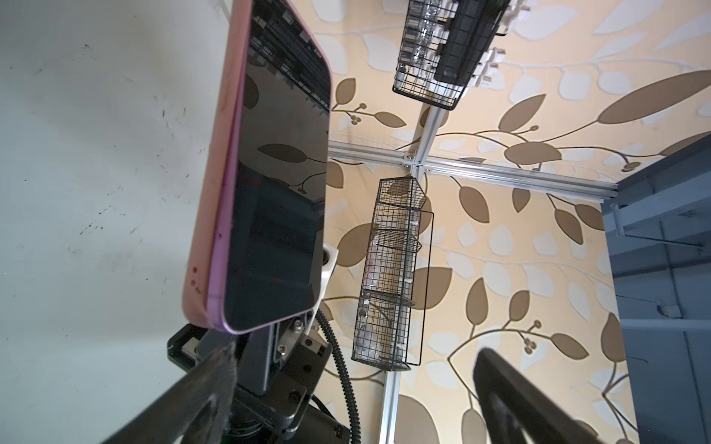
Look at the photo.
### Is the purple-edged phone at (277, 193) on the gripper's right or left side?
left

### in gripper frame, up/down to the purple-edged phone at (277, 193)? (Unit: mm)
46 millimetres up

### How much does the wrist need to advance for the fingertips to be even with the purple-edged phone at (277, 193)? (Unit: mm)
49 millimetres

